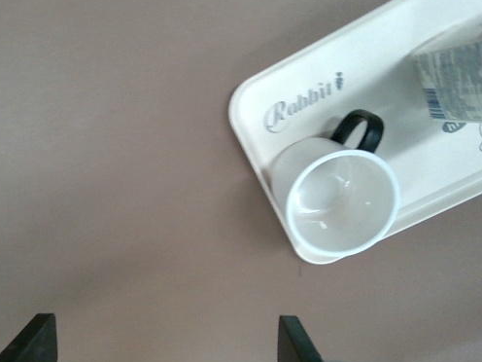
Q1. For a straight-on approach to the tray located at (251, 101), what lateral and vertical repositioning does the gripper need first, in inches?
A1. 2.7 inches right, 5.2 inches up

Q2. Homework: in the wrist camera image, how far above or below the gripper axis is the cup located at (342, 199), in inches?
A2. 1.3 inches up

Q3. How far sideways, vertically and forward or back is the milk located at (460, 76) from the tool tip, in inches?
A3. 8.9 inches right, 5.6 inches up, 5.8 inches forward

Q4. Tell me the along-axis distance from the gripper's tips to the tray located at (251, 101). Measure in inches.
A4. About 8.6 inches

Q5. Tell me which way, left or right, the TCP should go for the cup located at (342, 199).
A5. Right

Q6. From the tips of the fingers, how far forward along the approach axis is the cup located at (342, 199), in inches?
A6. About 9.6 inches

